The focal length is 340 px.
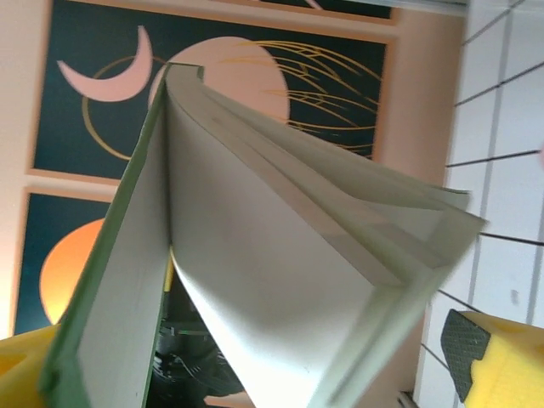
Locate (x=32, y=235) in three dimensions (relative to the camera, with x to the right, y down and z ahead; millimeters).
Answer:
(-435, 51, 605)

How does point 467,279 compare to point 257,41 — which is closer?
point 467,279

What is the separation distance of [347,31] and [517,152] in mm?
364

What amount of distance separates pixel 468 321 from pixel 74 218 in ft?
2.176

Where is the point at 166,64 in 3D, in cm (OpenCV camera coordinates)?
(-19.0, -25.8, 60.1)

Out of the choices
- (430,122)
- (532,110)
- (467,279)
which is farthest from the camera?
(430,122)

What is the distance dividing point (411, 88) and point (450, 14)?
0.151 metres

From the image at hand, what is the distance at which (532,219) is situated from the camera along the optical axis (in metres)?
0.363

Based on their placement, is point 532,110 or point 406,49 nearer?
point 532,110

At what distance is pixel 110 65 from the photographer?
599mm

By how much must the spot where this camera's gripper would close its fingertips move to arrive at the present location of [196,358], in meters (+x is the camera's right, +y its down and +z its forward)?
(-0.054, 0.071, 0.140)

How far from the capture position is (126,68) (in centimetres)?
59.9

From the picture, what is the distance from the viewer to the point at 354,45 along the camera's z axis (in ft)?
1.987

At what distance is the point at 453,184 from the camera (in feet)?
1.732

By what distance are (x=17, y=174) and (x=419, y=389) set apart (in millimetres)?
795

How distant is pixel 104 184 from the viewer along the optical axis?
0.604 m

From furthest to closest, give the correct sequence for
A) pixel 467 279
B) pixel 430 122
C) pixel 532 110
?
pixel 430 122, pixel 467 279, pixel 532 110

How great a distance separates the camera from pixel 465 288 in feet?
1.522

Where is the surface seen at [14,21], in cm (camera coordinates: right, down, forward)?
(-45.8, -33.2, 59.5)

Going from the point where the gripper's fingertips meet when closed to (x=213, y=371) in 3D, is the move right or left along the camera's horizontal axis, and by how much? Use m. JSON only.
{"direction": "left", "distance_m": 0.046}

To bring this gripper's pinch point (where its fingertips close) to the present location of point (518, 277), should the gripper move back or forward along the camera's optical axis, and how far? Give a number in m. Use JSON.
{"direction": "forward", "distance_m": 0.280}

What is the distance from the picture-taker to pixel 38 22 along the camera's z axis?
0.595 m

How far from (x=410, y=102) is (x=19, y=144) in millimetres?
710

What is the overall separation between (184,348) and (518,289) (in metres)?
0.365

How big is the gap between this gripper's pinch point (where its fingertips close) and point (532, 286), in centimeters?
38.0

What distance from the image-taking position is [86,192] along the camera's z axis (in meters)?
0.604
